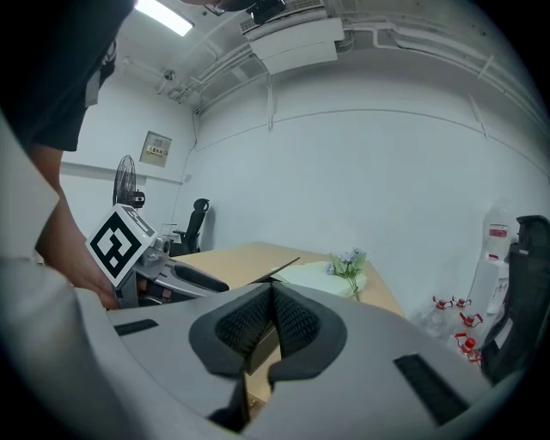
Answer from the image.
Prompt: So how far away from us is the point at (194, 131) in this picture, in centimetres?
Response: about 210.6 centimetres

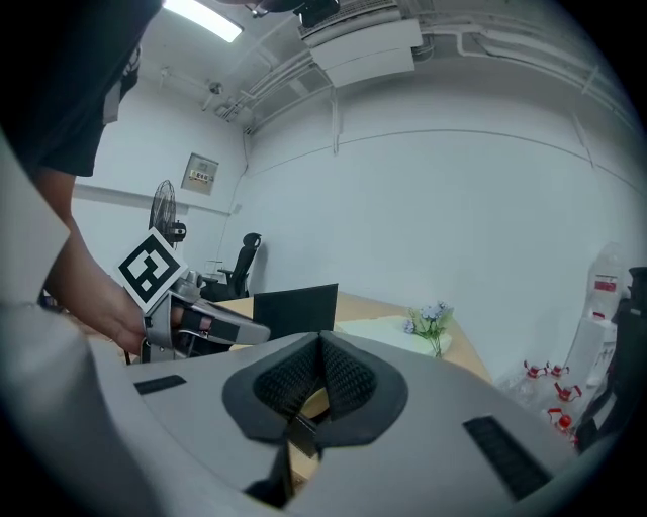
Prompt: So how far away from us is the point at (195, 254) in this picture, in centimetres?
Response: about 198.0 centimetres

